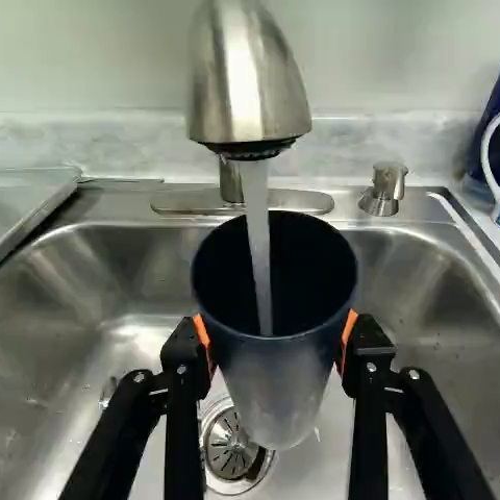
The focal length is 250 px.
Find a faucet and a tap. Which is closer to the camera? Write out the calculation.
Faucet: pixel (247, 111), depth ≈ 8.7 cm
Tap: pixel (379, 200), depth ≈ 32.8 cm
Depths: 8.7 < 32.8
Closer to the camera: faucet
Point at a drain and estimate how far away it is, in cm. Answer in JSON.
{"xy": [238, 463], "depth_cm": 32.2}
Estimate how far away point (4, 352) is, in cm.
26.9
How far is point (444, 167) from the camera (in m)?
0.378
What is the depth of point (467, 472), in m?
0.080
